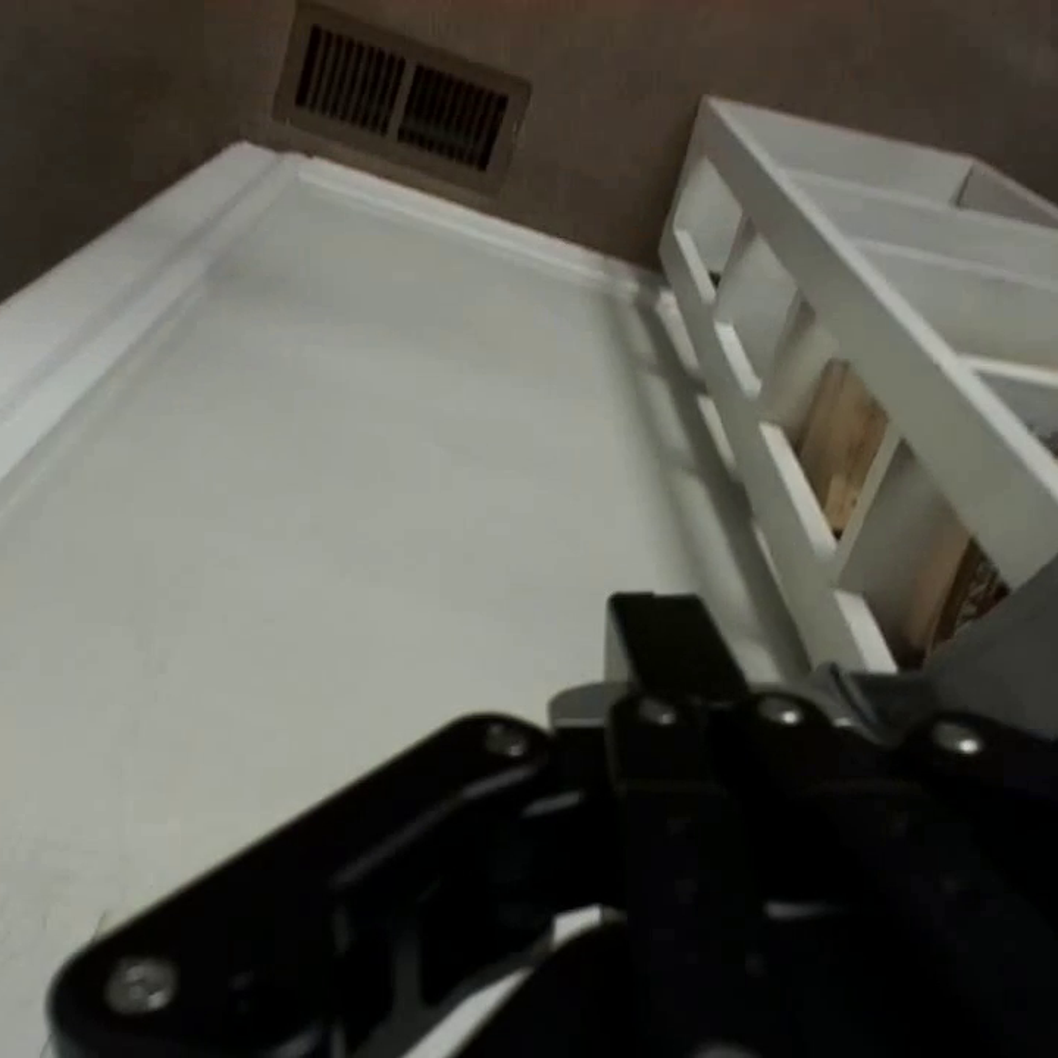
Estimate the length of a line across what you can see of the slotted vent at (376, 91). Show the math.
Actual span ≈ 28.1 cm
Edges: (287, 59), (513, 140)
Span in pixels = √((513 − 287)² + (140 − 59)²) = 240 px
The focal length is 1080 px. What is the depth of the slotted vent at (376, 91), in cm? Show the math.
Depth = focal length × actual span ÷ span in pixels = 1080 × 28.1 ÷ 240 = 126.5 cm
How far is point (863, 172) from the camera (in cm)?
127.9
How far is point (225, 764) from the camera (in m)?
0.42
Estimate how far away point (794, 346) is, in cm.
81.7
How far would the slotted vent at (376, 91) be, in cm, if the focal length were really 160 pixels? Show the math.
Depth = focal length × actual span ÷ span in pixels = 160 × 28.1 ÷ 240 = 18.7 cm
